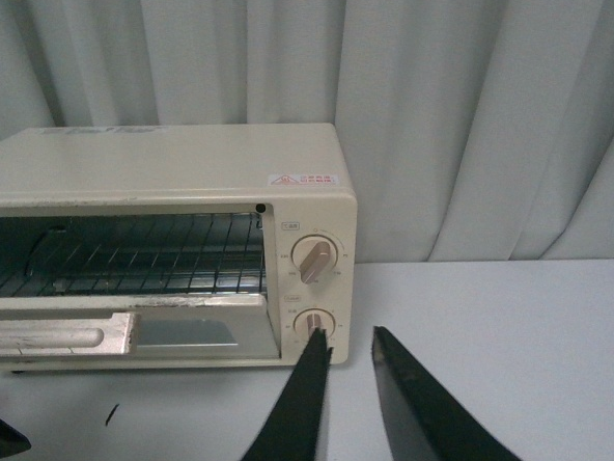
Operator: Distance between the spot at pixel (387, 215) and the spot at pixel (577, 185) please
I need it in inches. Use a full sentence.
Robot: Measured in 3D, the distance from the spot at pixel (387, 215) to the spot at pixel (577, 185) is 9.4 in.
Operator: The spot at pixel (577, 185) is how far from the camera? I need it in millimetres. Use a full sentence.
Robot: The estimated depth of the spot at pixel (577, 185) from the camera is 523 mm.
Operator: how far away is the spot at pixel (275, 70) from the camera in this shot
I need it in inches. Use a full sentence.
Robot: In this image, the depth of the spot at pixel (275, 70) is roughly 17.7 in.
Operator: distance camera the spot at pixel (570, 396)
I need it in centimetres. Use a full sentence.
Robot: The camera sees the spot at pixel (570, 396) at a depth of 40.0 cm.
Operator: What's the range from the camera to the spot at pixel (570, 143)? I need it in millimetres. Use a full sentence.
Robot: From the viewpoint of this photo, the spot at pixel (570, 143) is 491 mm away.
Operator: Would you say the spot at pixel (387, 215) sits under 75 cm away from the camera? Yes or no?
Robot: Yes
